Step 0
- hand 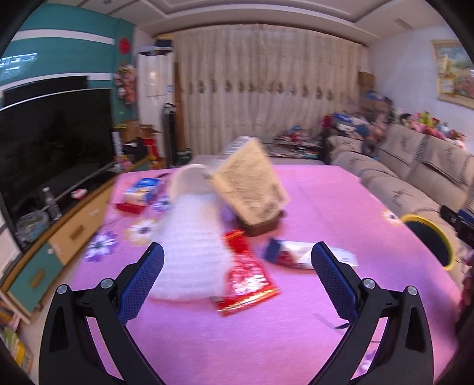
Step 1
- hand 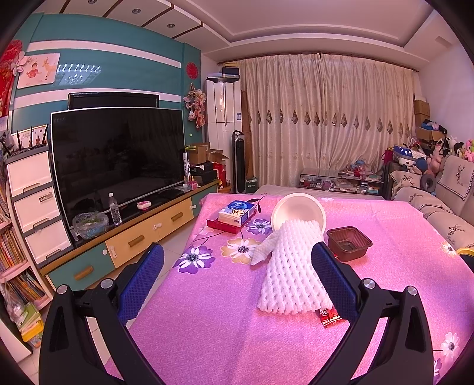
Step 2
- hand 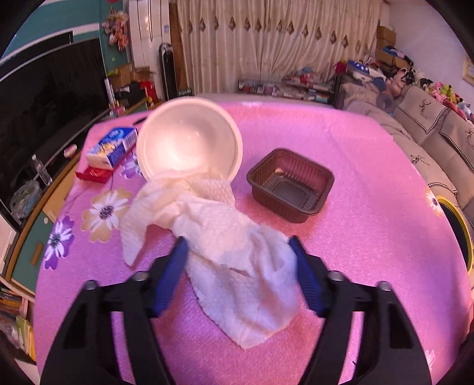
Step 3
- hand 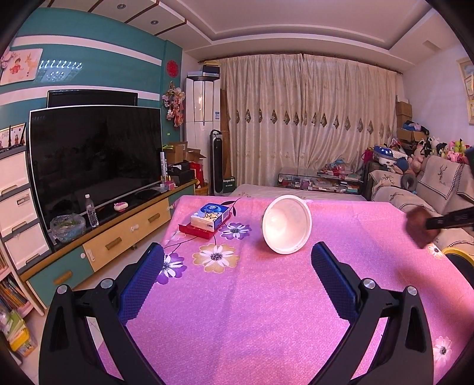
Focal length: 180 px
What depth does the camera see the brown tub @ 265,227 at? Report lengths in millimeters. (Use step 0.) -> 266 mm
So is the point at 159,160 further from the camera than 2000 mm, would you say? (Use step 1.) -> no
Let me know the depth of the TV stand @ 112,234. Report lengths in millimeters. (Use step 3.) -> 1078 mm
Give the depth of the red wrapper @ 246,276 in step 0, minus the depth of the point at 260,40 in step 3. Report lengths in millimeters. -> -1667 mm
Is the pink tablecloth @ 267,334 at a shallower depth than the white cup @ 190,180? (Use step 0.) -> yes
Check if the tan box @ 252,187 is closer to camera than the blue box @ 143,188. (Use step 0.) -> yes
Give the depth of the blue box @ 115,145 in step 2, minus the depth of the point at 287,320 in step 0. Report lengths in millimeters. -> 48 mm
